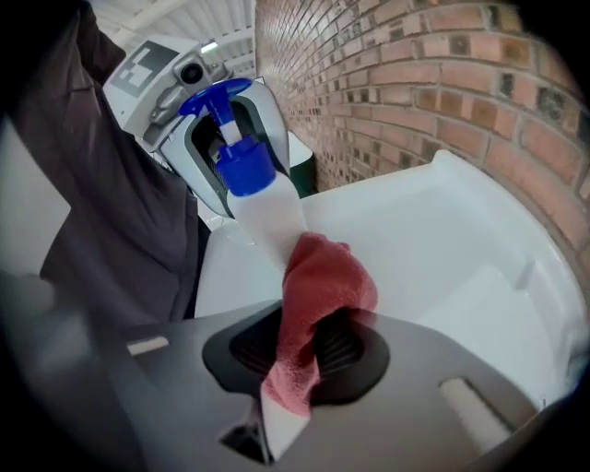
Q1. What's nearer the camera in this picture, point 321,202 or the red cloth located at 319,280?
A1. red cloth located at 319,280

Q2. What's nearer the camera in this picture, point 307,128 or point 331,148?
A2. point 331,148

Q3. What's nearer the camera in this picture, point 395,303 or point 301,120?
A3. point 395,303

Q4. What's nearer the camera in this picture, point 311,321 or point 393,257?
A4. point 311,321

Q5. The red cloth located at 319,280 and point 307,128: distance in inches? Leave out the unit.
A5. 55.8

